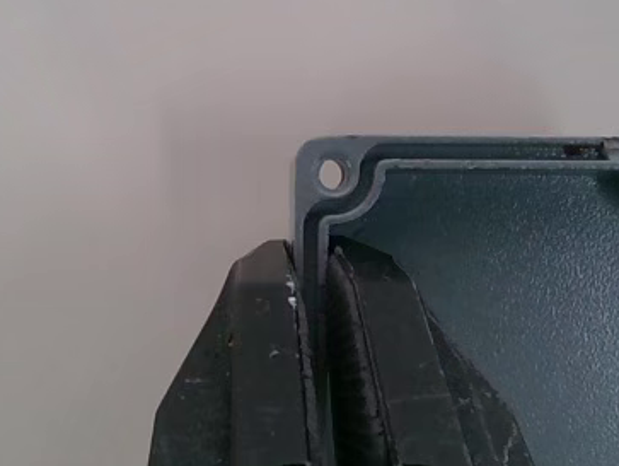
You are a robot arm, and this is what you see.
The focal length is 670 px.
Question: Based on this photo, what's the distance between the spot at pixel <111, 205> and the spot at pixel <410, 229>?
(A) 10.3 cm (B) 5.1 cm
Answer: B

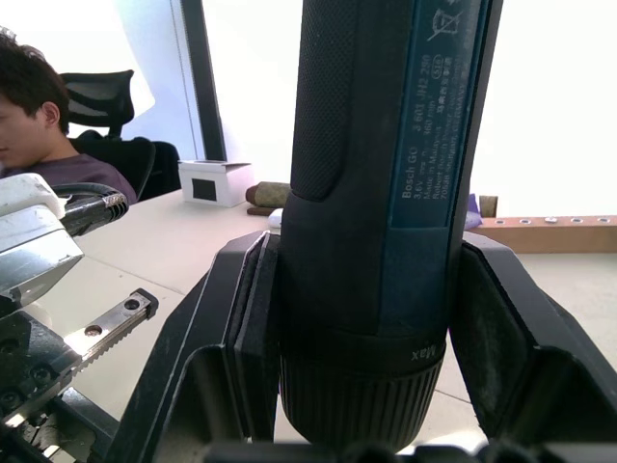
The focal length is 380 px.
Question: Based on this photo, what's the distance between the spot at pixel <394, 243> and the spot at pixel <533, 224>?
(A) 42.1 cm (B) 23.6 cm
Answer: A

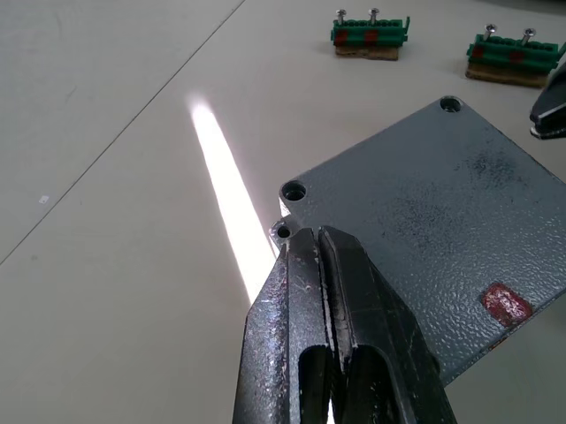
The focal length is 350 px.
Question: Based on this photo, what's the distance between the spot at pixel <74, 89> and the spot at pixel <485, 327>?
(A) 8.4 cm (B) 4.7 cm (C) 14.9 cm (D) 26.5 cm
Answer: D

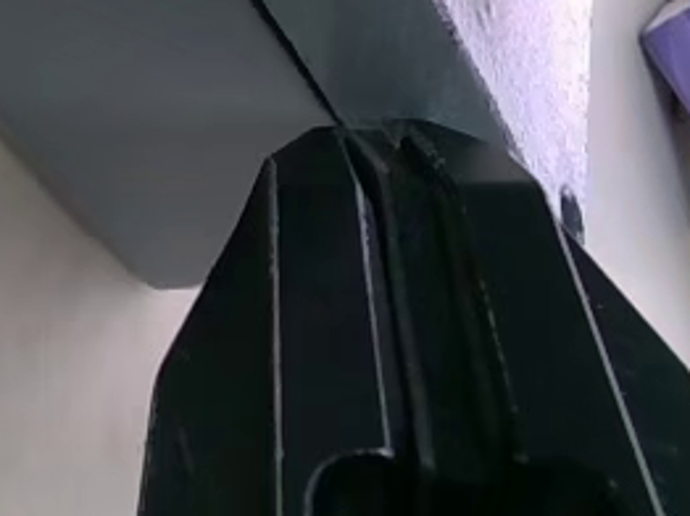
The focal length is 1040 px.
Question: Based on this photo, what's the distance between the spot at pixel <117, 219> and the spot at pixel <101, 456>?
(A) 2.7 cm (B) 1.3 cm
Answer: A

